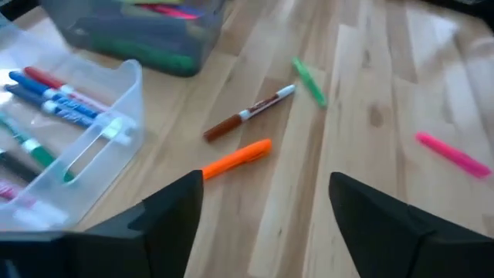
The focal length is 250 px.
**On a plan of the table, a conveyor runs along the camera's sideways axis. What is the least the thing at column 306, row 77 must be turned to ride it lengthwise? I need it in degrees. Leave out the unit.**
72

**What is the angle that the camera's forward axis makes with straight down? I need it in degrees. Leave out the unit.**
35

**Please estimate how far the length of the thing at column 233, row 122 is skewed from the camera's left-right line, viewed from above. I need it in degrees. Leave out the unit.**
41

